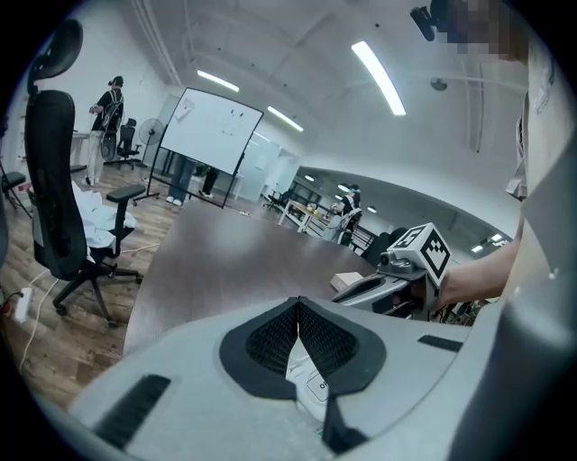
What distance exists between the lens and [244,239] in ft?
1.412

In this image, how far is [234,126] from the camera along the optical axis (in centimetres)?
136.4

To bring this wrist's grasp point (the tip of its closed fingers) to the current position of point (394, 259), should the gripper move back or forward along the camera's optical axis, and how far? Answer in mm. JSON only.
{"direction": "forward", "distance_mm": 73}

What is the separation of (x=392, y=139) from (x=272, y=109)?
3.219 meters

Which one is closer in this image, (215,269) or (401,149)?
(215,269)

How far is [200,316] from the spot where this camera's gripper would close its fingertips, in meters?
0.157

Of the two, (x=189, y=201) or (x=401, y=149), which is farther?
(x=401, y=149)

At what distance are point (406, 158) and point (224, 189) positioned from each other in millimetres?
5198

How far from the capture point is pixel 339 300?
179 mm

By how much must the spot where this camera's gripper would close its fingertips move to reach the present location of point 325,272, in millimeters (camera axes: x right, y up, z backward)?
(112, -100, -374)

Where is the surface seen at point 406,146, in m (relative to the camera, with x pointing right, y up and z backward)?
(2.489, 1.857, -2.183)

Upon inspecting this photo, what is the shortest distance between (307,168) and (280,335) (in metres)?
5.411

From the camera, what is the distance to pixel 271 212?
4.740 m

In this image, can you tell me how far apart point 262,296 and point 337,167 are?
4.193m

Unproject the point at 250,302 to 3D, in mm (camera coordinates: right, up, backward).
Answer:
(-75, -128, -220)

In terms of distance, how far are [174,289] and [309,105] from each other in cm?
509.6

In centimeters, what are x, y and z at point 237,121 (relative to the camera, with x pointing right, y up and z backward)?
(-67.3, 135.1, -134.3)

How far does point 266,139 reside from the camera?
13.973ft

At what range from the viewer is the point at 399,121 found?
221.4 cm

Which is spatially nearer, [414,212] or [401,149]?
[401,149]

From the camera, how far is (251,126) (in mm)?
1403

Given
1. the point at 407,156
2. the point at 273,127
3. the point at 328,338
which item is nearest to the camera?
the point at 328,338

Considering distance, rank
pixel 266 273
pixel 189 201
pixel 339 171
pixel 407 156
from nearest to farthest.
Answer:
pixel 266 273
pixel 189 201
pixel 407 156
pixel 339 171

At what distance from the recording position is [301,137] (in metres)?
4.633

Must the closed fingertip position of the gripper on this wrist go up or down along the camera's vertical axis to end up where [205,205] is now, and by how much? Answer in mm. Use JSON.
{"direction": "up", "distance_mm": 157}

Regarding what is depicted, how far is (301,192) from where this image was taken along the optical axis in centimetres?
531.9

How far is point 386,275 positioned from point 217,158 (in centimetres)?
194.5
